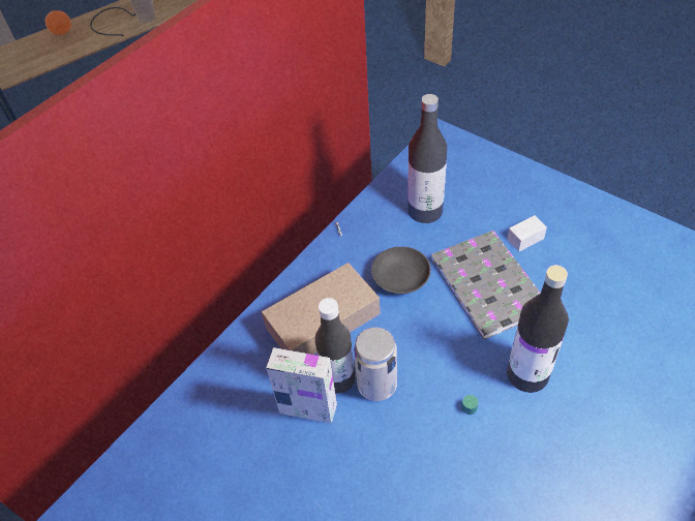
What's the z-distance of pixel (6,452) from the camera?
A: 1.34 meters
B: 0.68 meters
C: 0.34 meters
A
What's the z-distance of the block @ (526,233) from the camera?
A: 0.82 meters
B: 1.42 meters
B
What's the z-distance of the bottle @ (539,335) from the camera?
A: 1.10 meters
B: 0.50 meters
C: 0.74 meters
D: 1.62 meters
A
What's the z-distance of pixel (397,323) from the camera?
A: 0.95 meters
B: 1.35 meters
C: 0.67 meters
B
